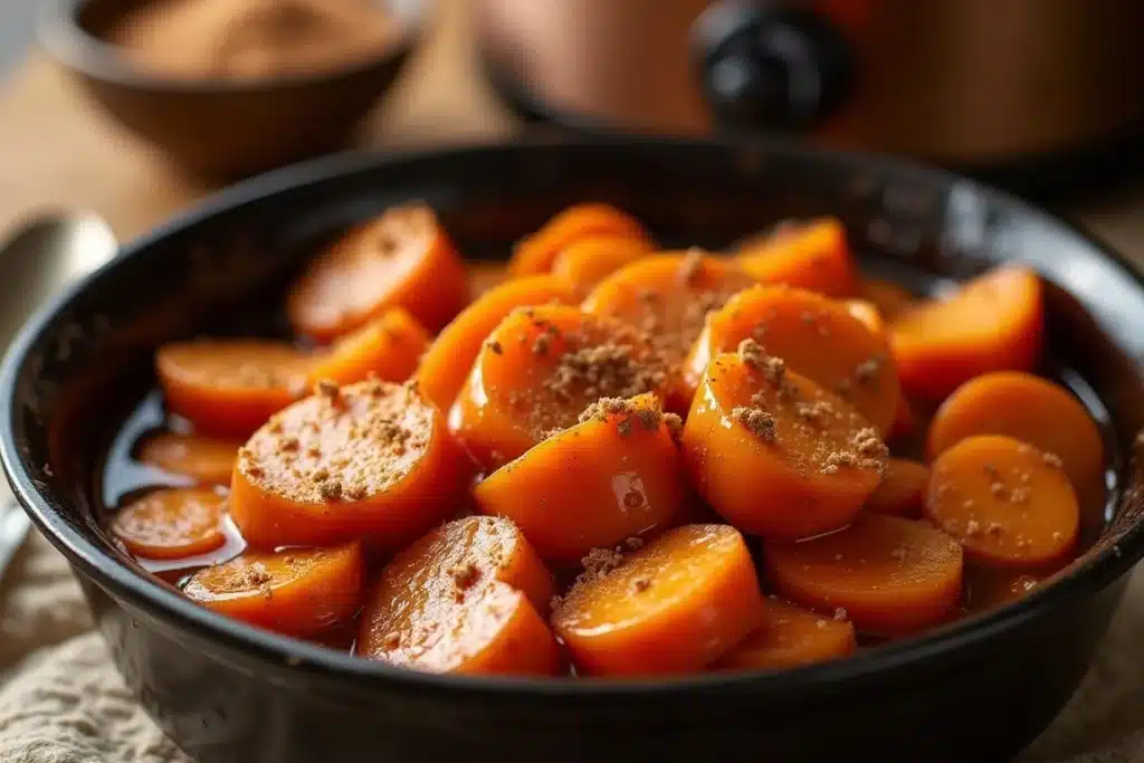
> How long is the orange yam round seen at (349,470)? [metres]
That's around 0.046 meters.
